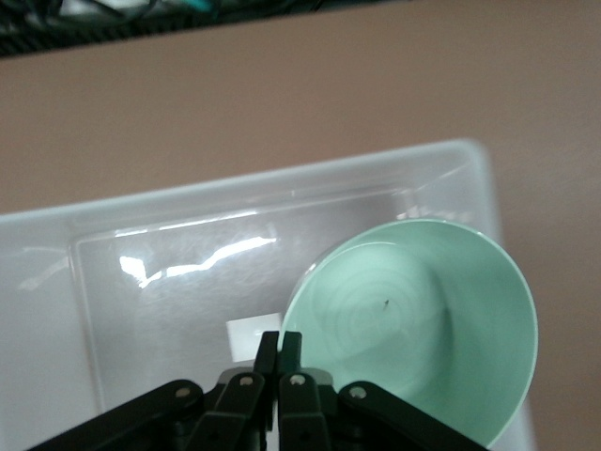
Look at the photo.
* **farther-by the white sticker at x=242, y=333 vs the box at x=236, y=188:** 3 inches
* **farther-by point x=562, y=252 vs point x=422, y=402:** 5 inches
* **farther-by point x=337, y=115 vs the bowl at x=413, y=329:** 4 inches
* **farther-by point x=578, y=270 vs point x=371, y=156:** 4 inches
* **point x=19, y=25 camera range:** 13 inches
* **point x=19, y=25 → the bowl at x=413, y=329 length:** 16 inches
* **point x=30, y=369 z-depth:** 12 inches
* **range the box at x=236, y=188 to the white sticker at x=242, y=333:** 6 inches
